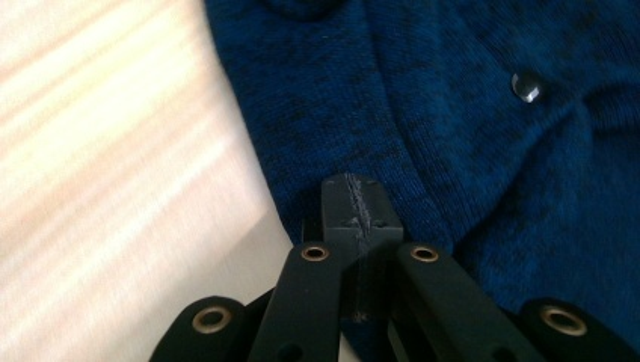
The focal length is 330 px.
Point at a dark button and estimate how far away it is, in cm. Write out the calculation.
Position in the image: (527, 83)
Opposite edges: (512, 86), (544, 86)
Span in the image = 544 − 512 = 32 px
True span ≈ 1.3 cm
Depth = focal length × true span ÷ span in the image = 330 × 1.3 ÷ 32 = 13.4 cm
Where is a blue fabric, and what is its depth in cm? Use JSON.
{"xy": [372, 79], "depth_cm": 11.1}
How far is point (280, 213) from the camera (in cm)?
11.2
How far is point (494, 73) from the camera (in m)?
0.126
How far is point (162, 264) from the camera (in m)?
0.108
